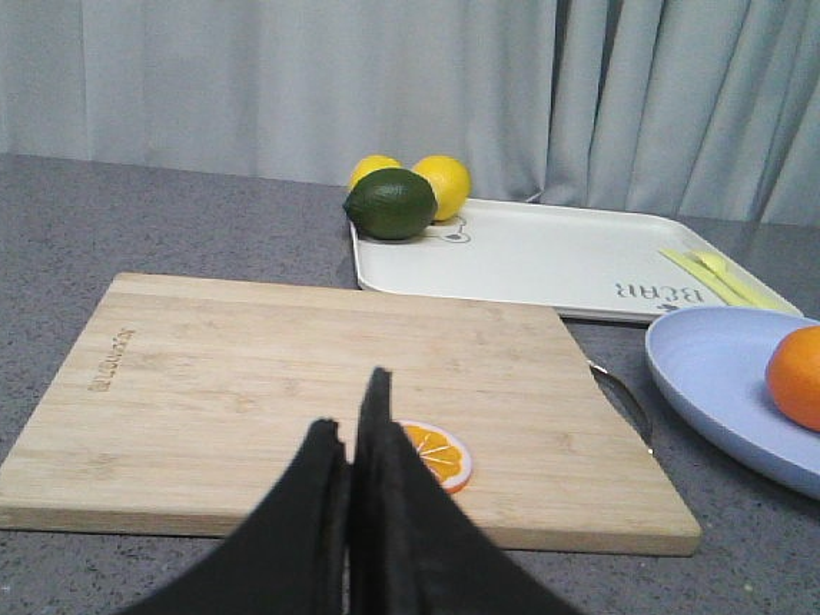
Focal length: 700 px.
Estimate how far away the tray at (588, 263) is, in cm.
68.5
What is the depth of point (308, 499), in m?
0.091
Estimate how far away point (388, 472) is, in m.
0.097
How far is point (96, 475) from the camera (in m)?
0.325
